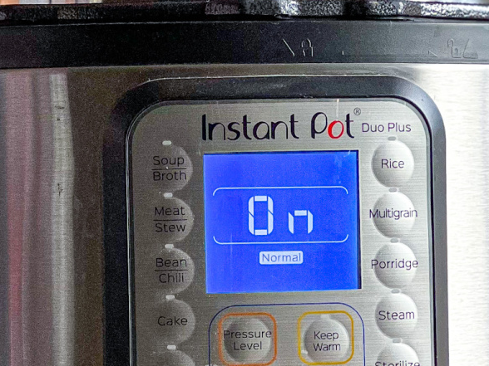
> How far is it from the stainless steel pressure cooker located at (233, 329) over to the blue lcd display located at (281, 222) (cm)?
Around 4.1 cm
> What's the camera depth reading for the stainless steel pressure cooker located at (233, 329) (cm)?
Around 77.0 cm
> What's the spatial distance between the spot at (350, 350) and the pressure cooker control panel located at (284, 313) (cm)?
Around 2.7 cm
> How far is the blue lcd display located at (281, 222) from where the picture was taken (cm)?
Around 77.3 cm
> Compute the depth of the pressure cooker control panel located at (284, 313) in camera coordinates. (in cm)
Around 77.1 cm
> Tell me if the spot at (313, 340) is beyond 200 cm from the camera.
No
